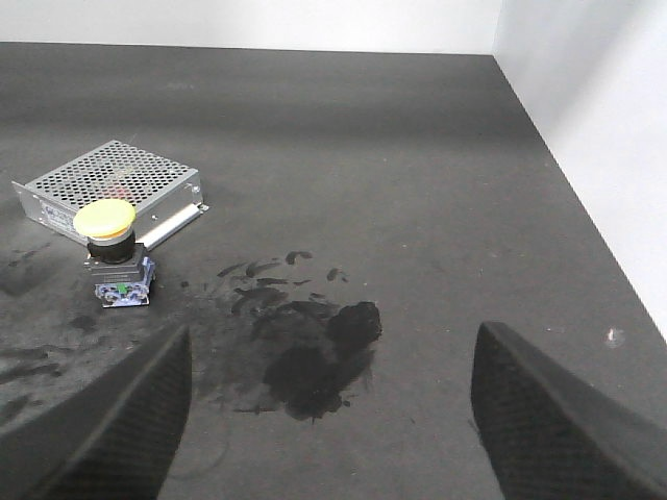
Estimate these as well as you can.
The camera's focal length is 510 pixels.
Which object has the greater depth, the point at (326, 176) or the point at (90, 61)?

the point at (90, 61)

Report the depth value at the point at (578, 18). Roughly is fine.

521 mm

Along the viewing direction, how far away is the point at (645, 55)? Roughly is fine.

402 mm

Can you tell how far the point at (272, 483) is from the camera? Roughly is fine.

283 mm

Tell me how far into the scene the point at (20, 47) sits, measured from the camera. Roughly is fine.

814 mm

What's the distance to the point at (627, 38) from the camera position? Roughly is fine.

428 mm

